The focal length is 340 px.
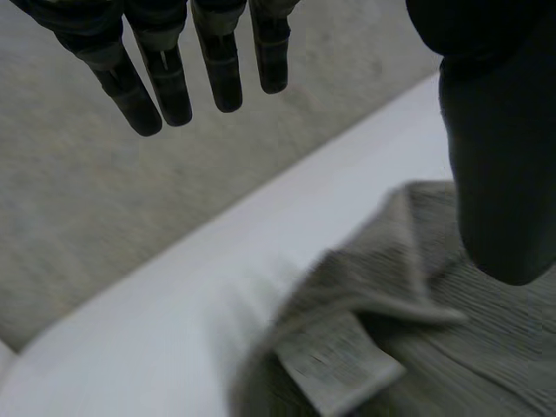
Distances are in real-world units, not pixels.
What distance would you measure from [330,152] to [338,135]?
0.252 feet

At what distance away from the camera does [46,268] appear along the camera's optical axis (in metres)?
0.522

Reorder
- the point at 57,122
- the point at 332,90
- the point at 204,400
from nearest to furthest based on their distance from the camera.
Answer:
1. the point at 204,400
2. the point at 57,122
3. the point at 332,90

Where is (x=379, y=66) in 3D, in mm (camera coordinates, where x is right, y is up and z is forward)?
(195, 282, 659)

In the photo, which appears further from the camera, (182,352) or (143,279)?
(143,279)

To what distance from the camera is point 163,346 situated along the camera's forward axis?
1.069 ft

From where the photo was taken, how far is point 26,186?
490 millimetres

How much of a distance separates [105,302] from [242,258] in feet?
0.840

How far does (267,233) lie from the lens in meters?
0.440

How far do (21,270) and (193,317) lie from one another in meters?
0.343

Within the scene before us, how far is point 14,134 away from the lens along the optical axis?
472 millimetres

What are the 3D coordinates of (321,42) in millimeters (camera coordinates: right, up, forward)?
(75, 304, 608)

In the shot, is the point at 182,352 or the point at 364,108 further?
the point at 364,108

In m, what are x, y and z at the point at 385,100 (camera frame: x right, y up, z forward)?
(0.212, 0.222, 0.678)

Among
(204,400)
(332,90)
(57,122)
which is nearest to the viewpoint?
(204,400)

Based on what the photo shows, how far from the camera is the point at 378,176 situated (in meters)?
0.425

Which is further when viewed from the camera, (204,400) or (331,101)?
(331,101)

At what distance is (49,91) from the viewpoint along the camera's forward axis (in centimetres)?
47.7

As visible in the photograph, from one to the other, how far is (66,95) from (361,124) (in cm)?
49.3

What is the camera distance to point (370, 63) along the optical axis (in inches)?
25.63

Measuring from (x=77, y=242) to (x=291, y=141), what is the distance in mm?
394

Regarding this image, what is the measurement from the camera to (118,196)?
1.765 ft

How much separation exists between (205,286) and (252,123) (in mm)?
311
